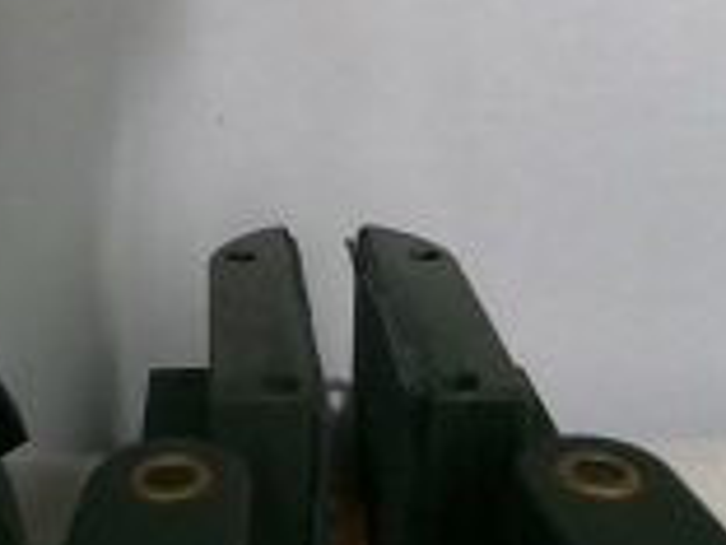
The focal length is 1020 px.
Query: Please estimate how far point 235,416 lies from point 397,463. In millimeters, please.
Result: 12 mm
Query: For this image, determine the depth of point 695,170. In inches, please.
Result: 5.5 in
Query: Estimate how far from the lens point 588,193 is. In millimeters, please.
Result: 136 mm
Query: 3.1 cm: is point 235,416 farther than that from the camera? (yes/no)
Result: yes
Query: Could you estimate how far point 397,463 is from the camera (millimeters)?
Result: 72 mm
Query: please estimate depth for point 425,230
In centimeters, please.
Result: 13.1 cm
